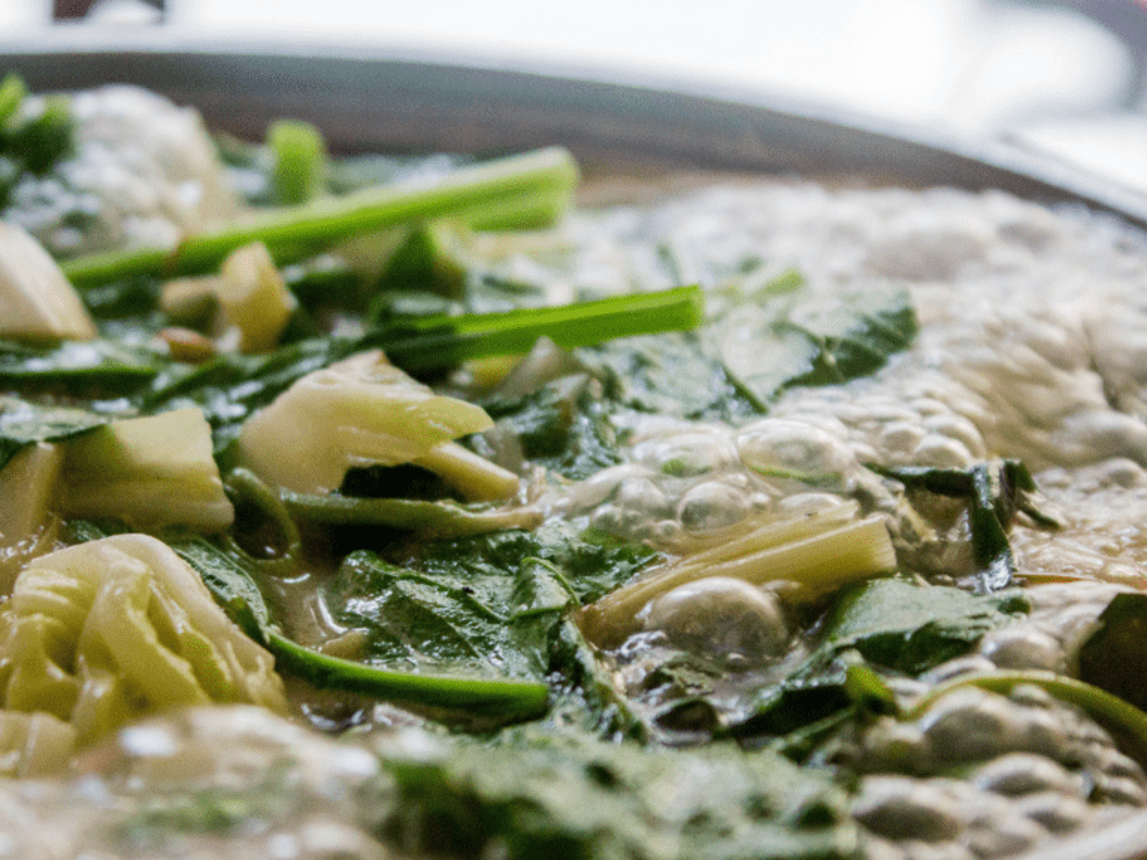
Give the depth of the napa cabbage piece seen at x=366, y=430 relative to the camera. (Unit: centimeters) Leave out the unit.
23.7
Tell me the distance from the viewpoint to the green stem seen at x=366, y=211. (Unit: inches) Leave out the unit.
11.8
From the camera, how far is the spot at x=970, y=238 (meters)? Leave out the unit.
0.303
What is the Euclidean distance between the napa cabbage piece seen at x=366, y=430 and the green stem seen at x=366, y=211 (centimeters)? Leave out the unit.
7.3
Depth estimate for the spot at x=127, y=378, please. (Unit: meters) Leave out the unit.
0.262
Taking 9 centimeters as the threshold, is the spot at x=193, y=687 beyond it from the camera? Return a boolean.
true
